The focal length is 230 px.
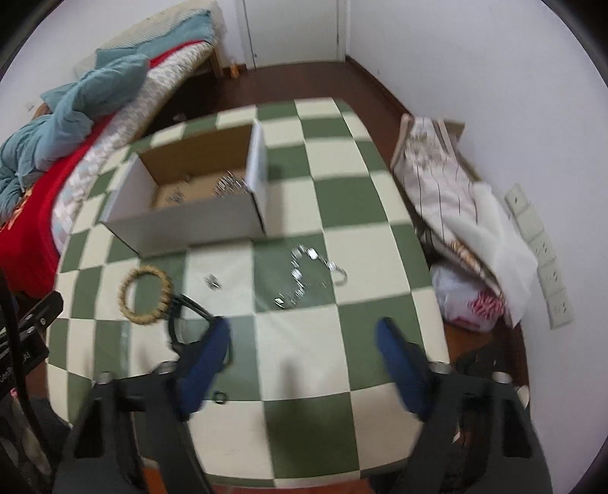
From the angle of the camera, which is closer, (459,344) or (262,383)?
(262,383)

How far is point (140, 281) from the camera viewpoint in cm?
23.2

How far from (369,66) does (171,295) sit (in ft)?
6.504

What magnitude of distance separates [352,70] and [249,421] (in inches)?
91.41

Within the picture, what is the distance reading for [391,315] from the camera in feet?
0.671

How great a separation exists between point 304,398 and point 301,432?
0.107 feet

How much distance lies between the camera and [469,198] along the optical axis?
539mm

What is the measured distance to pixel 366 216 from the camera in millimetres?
255

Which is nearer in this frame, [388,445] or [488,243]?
[388,445]

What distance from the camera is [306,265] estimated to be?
9.12 inches

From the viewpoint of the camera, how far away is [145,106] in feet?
1.828

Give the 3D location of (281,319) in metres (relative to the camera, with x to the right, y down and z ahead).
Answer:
(-0.019, 0.056, 0.209)

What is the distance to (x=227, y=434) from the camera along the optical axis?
0.525 ft

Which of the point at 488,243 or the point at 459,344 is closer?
the point at 488,243

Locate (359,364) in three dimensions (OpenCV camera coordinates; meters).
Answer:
(0.050, 0.093, 0.187)

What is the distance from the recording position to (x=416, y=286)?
216 millimetres

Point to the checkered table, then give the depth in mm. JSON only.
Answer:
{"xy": [342, 212], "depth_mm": 259}

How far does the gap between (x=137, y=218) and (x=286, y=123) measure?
28.3cm
